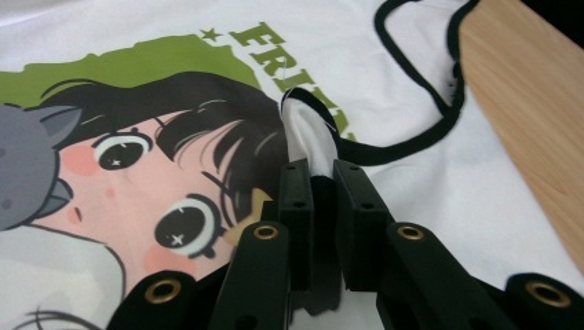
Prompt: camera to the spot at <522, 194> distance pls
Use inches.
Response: about 6.0in

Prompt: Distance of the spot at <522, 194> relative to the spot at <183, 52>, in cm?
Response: about 19.8cm

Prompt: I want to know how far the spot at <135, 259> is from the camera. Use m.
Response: about 0.111m

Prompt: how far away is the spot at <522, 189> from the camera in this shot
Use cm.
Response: about 15.5cm

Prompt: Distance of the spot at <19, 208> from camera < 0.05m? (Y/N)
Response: N

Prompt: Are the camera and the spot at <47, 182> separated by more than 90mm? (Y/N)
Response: Y

